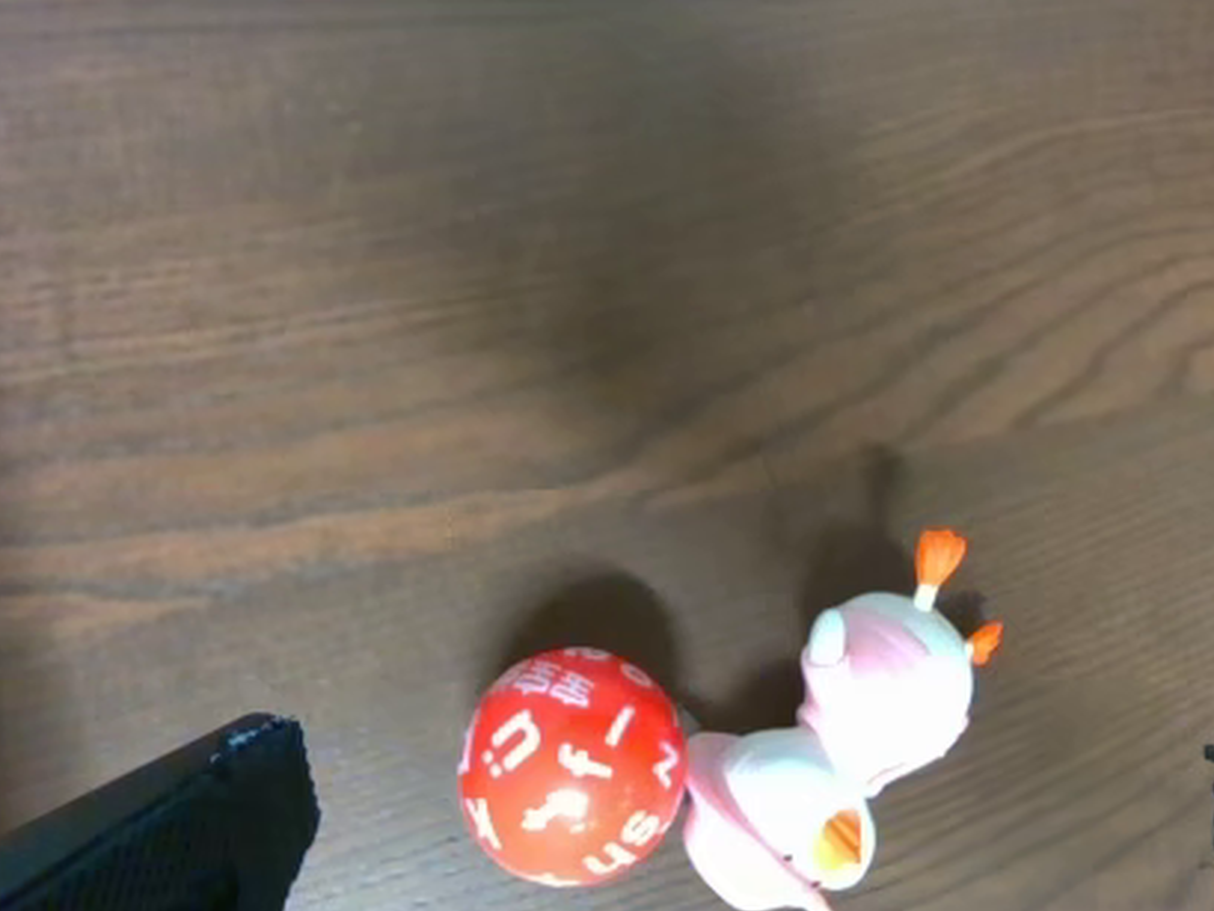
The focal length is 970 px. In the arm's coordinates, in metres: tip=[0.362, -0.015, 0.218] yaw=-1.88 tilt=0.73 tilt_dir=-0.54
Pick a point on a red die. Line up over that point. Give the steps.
Red die: at (571, 770)
Going straight down, the gripper lands at: (620, 753)
Error right in the picture ≈ -0.012 m
Error up in the picture ≈ -0.004 m
Picture right, in the arm's axes = (cos(yaw), sin(yaw)) = (cos(-1.88), sin(-1.88)) = (-0.304, -0.953)
Picture up, in the arm's axes = (-sin(yaw), cos(yaw)) = (0.953, -0.304)
Move = error right × picture right + error up × picture up = -0.012 × (-0.304, -0.953) + (-0.004) × (0.953, -0.304) = (0.000, 0.013) m
New position = tip + move = (0.362, -0.015) + (0.000, 0.013) = (0.362, -0.002) m
Distance to move = √(0.000² + 0.013²) = 0.013 m
Lined up already (within 0.02 m)? 0.013 < 0.02, so yes
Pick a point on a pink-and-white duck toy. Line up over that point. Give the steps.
Pink-and-white duck toy: at (782, 781)
Going straight down, the gripper lands at: (620, 753)
Error right in the picture ≈ 0.048 m
Error up in the picture ≈ -0.008 m
Picture right, in the arm's axes = (cos(yaw), sin(yaw)) = (cos(-1.88), sin(-1.88)) = (-0.304, -0.953)
Picture up, in the arm's axes = (-sin(yaw), cos(yaw)) = (0.953, -0.304)
Move = error right × picture right + error up × picture up = 0.048 × (-0.304, -0.953) + (-0.008) × (0.953, -0.304) = (-0.022, -0.043) m
New position = tip + move = (0.362, -0.015) + (-0.022, -0.043) = (0.340, -0.058) m
Distance to move = √((-0.022)² + (-0.043)²) = 0.048 m
Lined up already (within 0.02 m)? 0.048 ≥ 0.02, so no
